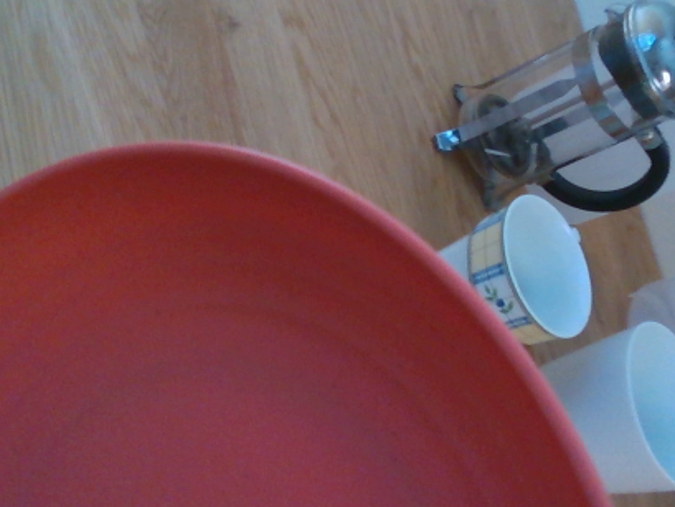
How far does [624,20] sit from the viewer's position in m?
0.53

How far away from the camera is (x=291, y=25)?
549 millimetres

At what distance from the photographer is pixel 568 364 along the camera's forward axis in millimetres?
586

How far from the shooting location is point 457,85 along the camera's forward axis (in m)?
0.64

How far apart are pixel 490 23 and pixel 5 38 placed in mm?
373

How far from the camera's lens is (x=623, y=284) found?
0.72 m

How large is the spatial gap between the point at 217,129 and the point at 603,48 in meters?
0.21

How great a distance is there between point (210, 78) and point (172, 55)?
22 millimetres

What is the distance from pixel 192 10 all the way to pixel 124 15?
0.136 feet

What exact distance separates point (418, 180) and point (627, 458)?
0.20 m

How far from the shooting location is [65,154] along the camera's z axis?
425 mm

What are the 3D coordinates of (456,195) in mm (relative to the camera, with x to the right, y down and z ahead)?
(73, -35, 609)

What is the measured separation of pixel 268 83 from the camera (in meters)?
0.52

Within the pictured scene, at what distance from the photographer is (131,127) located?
0.45m

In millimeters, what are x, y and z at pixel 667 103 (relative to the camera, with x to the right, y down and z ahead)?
(176, -80, 525)

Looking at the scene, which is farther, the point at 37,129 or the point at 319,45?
the point at 319,45

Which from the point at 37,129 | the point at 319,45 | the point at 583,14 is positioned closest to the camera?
the point at 37,129

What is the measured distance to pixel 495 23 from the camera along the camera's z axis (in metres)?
0.70

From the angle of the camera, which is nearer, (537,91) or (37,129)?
(37,129)

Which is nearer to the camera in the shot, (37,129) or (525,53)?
(37,129)

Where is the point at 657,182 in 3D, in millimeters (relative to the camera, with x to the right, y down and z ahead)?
(192, -43, 593)

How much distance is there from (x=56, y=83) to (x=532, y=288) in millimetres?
249

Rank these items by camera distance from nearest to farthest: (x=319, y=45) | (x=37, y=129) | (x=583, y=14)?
(x=37, y=129), (x=319, y=45), (x=583, y=14)
